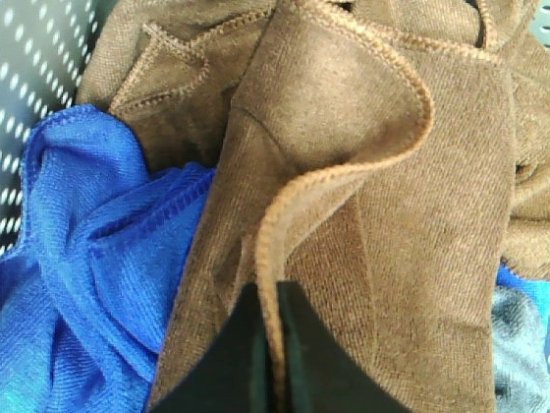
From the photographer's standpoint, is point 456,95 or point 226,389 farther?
point 456,95

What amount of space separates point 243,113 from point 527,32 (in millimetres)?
141

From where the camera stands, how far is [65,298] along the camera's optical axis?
153mm

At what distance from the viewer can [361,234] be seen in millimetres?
190

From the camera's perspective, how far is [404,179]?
200 millimetres

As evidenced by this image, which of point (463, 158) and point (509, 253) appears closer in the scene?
point (463, 158)

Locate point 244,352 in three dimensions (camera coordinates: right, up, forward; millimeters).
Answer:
(-5, -25, 85)

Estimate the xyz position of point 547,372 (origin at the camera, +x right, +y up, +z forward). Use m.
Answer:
(0.121, -0.073, 0.221)

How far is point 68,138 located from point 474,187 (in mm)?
153

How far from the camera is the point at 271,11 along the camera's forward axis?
173 mm

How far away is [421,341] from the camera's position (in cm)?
19.3

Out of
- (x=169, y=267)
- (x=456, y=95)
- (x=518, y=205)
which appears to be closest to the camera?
(x=169, y=267)

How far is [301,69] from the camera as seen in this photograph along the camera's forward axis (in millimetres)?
161

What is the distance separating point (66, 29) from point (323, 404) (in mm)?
141

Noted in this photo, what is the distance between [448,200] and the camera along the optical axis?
0.653 ft

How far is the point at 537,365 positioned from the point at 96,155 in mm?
204

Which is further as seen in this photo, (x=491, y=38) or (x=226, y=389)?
(x=491, y=38)

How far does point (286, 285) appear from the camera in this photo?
11.4cm

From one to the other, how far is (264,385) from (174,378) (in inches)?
2.93

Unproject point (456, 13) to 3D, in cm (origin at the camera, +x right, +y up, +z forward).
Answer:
(7.2, 7.7, 19.3)

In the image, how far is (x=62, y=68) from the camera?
163mm

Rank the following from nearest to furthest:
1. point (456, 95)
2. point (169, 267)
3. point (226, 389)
point (226, 389) → point (169, 267) → point (456, 95)

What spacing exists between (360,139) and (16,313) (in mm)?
125
